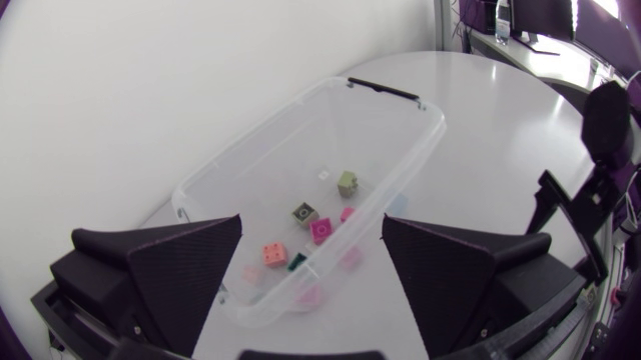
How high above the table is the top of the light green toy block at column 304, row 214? about 27 millimeters
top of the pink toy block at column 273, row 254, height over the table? about 26 millimeters
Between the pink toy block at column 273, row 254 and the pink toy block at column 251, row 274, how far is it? about 57 millimeters
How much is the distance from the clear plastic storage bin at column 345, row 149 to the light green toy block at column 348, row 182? about 61 millimeters
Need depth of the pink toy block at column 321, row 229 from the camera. about 329 millimeters
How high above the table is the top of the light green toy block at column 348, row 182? about 34 millimeters
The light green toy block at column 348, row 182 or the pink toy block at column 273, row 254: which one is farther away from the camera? the light green toy block
